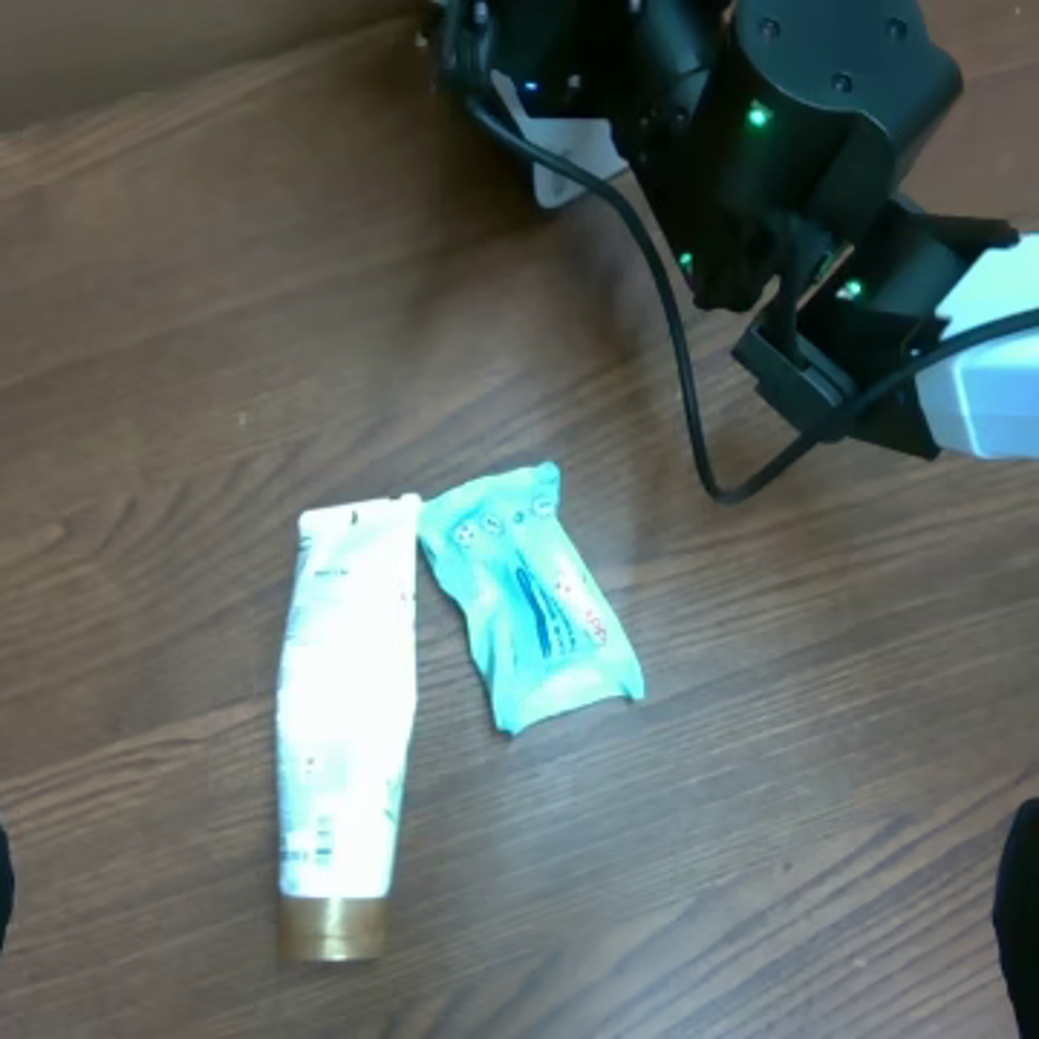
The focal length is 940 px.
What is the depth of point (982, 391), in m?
0.309
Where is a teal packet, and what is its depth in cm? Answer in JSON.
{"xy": [552, 650], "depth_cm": 45.4}
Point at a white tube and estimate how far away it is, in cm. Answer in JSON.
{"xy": [347, 659], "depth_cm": 44.7}
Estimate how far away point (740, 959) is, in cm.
43.9
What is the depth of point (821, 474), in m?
0.506
